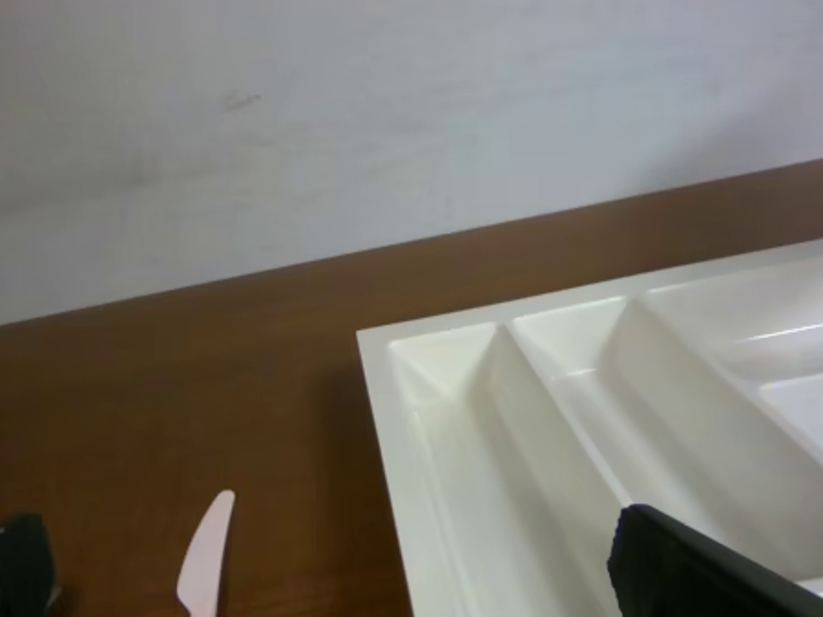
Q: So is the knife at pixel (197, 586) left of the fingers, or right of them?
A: Left
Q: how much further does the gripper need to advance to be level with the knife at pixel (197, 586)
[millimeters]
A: 140 mm
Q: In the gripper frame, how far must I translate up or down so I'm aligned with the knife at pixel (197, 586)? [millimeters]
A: Down by 176 mm
